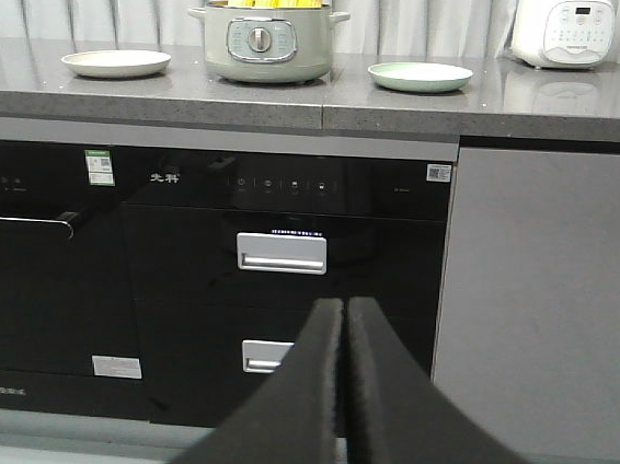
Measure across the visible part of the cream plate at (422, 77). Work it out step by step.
Real size: about 17.5 cm
Opposite edges: (372, 77), (470, 77)
Size in the image = 470 - 372 = 98 px
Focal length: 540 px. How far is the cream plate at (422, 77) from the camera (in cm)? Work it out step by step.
Distance = focal length * real size / size in the image = 540 * 17.5 / 98 = 96.4 cm
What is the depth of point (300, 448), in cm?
6.4
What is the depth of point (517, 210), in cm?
93.1
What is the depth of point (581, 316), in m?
1.004
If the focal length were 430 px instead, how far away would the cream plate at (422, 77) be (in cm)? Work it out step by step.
Distance = focal length * real size / size in the image = 430 * 17.5 / 98 = 76.8 cm
